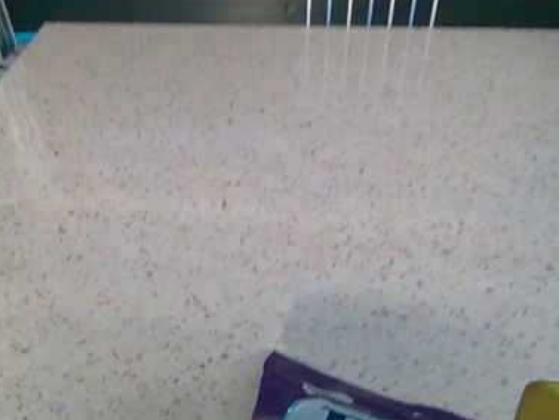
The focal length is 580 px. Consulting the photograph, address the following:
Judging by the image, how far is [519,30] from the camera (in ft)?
1.738

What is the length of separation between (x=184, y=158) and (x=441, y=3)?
282 millimetres

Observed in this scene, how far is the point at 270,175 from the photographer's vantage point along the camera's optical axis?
38.9 cm

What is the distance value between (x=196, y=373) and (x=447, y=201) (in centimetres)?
19.0

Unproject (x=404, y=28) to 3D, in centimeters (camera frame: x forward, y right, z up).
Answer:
(53.6, 11.2, 16.5)

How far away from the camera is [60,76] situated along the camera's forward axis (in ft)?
1.592

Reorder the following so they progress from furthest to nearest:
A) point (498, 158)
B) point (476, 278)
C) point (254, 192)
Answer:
point (498, 158)
point (254, 192)
point (476, 278)

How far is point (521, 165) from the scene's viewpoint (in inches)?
15.64

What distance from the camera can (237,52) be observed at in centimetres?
50.8

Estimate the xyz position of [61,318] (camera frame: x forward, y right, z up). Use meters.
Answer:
(0.304, -0.119, -0.059)

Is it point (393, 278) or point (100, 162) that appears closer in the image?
point (393, 278)

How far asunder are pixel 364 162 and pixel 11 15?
0.400 metres

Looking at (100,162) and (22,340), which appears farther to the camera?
(100,162)

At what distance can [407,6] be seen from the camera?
1.728ft

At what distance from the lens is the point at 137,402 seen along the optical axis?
27.1 cm

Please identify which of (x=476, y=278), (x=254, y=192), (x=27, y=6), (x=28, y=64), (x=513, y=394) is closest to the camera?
(x=513, y=394)

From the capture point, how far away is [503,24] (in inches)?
20.98

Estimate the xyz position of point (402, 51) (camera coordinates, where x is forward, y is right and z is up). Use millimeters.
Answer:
(505, 104, 136)

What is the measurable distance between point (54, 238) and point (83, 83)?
7.12 inches

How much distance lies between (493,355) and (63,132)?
1.070ft

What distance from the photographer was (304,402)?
246 mm

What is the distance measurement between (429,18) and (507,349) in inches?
13.33

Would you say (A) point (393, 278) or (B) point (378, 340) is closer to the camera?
(B) point (378, 340)
